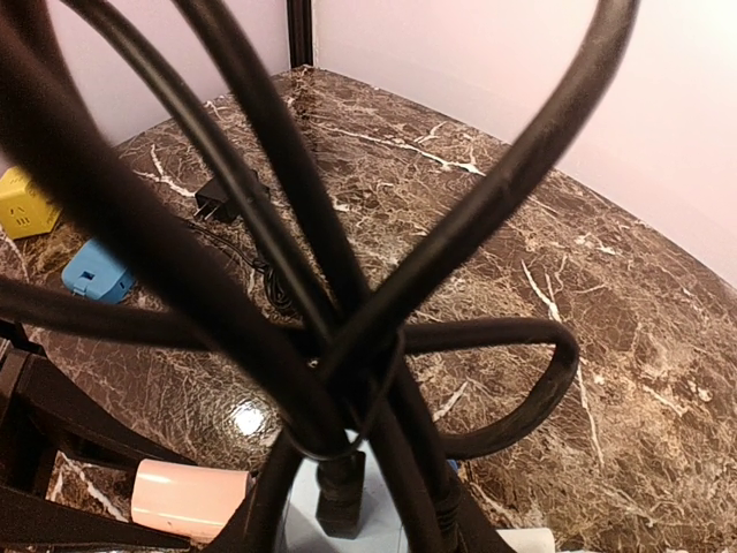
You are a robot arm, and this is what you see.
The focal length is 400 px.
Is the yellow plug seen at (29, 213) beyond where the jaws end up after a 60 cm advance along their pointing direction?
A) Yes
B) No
B

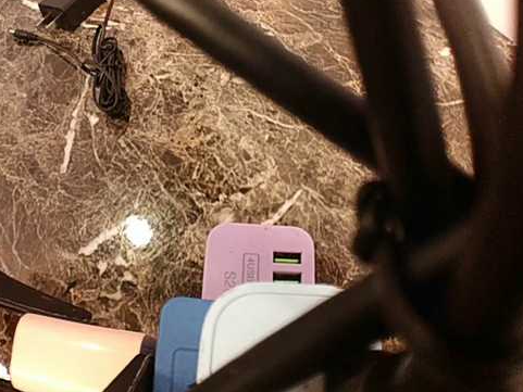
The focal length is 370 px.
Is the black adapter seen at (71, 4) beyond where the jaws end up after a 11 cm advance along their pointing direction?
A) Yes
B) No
A

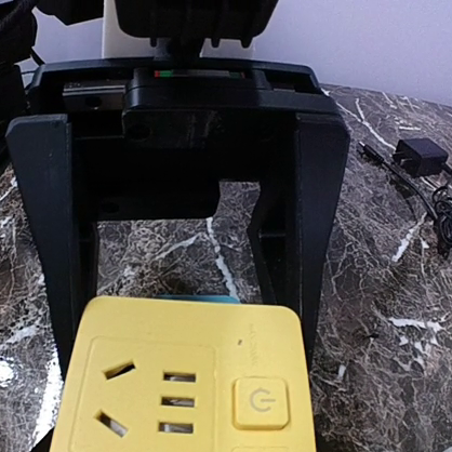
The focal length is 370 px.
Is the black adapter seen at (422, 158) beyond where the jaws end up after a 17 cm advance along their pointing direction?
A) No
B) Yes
B

